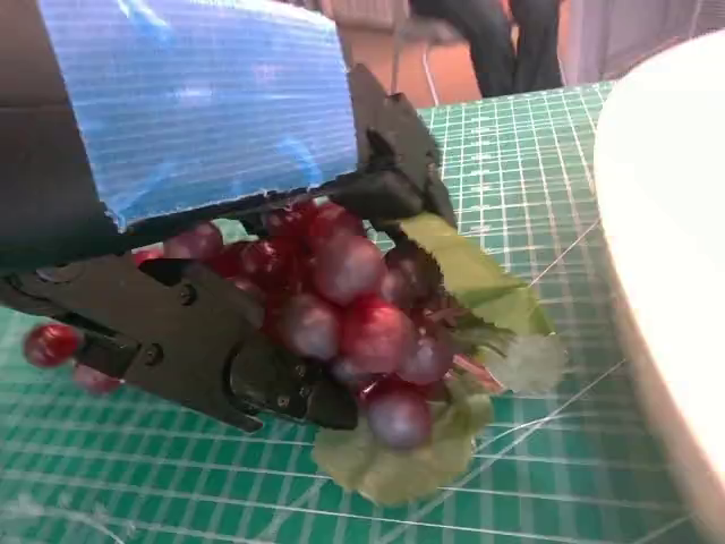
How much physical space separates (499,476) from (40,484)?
0.154m

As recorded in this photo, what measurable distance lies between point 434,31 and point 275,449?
173.4 centimetres

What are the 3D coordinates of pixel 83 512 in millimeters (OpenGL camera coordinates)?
(-89, -77, -142)

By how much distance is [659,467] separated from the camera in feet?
0.370

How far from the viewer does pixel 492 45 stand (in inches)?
54.37

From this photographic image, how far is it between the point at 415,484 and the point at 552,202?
0.463 feet

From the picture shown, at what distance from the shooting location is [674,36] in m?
1.551

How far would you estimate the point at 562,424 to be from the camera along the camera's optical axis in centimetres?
12.7

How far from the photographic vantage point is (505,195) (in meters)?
0.211

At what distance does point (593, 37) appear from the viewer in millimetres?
1781

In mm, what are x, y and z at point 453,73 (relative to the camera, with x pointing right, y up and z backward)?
(442, 959, -2102)

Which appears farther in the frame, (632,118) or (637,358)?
(632,118)

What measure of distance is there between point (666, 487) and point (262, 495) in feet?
0.357

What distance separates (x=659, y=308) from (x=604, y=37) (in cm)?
215.4

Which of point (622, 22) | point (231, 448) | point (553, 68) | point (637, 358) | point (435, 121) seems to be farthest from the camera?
point (622, 22)

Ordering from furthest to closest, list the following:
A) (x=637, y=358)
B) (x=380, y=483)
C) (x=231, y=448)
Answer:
(x=231, y=448) → (x=380, y=483) → (x=637, y=358)

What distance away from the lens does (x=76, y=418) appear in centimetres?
17.1

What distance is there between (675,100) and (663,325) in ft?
0.353

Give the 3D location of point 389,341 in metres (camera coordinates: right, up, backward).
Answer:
(0.007, -0.015, -0.103)

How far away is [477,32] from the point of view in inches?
54.28

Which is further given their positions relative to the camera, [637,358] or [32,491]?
[32,491]

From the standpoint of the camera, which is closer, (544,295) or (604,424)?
(604,424)

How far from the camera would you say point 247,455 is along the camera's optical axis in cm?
14.3
